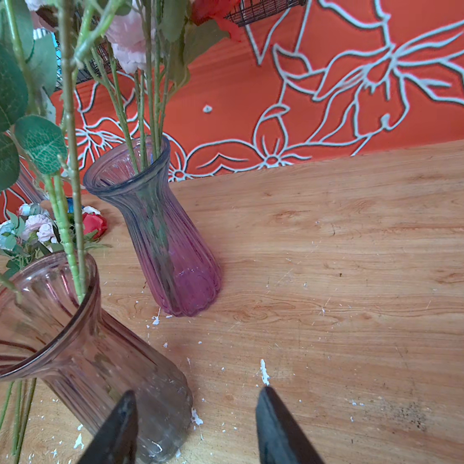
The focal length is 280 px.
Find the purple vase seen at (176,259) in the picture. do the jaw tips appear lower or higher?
lower
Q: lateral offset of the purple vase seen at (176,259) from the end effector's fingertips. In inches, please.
left 1.3 in
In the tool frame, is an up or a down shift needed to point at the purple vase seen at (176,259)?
down
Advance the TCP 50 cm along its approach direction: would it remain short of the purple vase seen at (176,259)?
no
